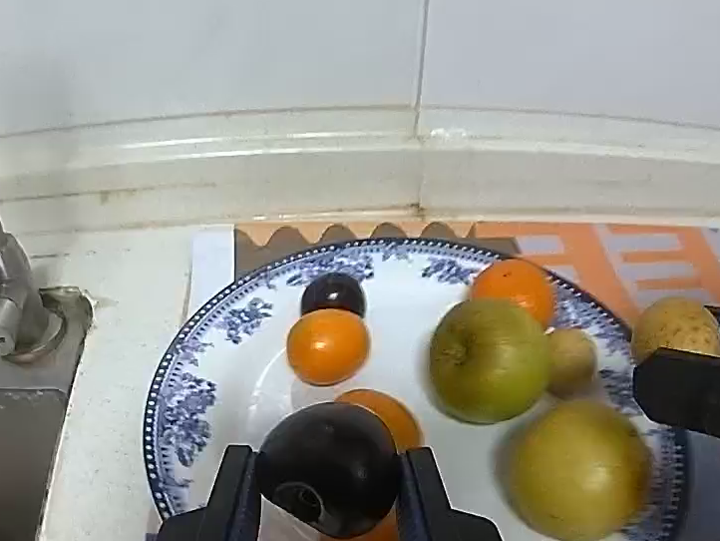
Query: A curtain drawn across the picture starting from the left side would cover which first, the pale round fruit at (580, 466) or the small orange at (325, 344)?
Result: the small orange
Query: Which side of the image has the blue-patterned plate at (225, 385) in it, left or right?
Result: left
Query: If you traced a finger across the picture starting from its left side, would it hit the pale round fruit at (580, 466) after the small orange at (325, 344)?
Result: yes
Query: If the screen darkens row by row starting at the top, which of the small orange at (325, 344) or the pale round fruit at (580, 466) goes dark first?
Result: the small orange
